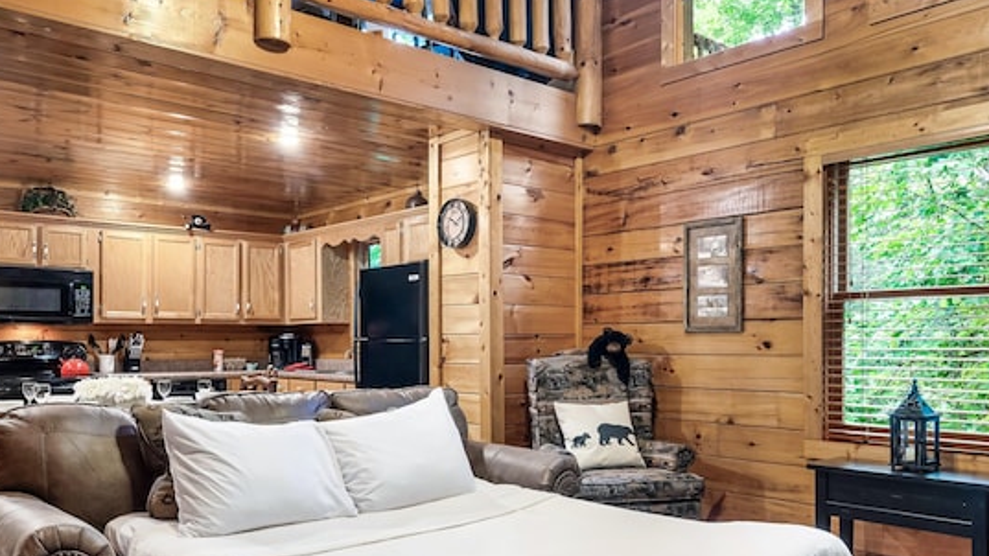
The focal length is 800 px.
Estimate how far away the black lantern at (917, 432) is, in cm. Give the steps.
Edges: (914, 379), (914, 472)
Physical size ≈ 39.6 cm
Apparent size = 472 - 379 = 93 px
Distance from the camera = focal length * physical size / apparent size = 800 * 39.6 / 93 = 340.6 cm
